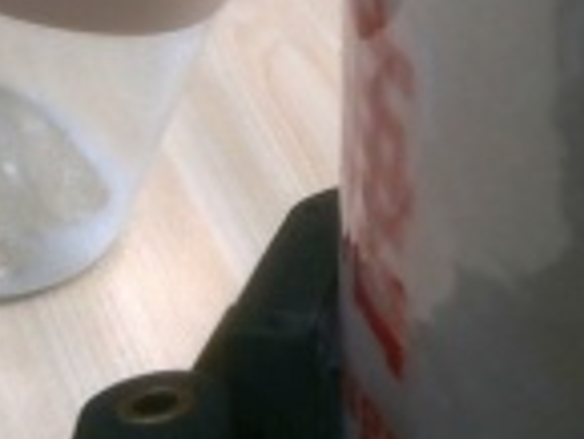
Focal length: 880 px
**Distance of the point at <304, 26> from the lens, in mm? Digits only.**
339

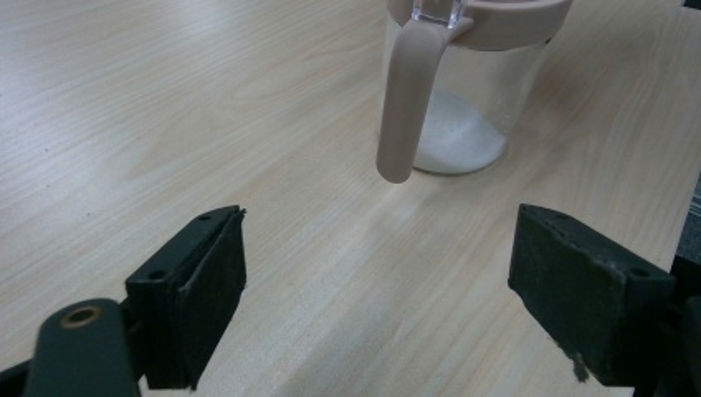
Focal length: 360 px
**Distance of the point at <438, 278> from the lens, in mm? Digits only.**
163

